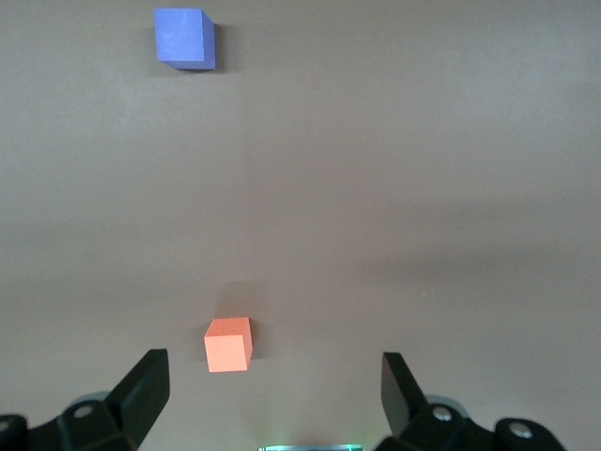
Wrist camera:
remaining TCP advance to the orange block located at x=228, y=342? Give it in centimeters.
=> About 38.2 centimeters.
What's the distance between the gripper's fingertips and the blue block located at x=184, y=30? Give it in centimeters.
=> About 44.0 centimeters.
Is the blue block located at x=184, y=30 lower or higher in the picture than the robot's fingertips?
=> Higher.
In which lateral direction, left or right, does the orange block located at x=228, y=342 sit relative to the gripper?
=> Left.
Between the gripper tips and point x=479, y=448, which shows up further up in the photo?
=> The gripper tips.
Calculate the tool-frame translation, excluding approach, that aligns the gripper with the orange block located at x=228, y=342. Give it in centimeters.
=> Left: 10.0 centimeters, then down: 16.4 centimeters.
